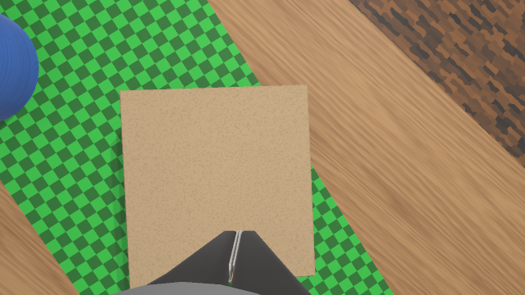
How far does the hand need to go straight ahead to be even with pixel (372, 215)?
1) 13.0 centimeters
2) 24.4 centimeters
1) 13.0 centimeters
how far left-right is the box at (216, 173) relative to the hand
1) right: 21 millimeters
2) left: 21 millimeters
2) left: 21 millimeters
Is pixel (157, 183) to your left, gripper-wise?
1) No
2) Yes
2) Yes
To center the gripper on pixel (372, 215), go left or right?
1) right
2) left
1) right
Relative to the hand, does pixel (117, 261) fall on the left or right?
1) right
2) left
2) left
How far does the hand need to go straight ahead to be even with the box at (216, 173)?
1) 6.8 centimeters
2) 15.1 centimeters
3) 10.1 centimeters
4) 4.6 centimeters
1) 6.8 centimeters
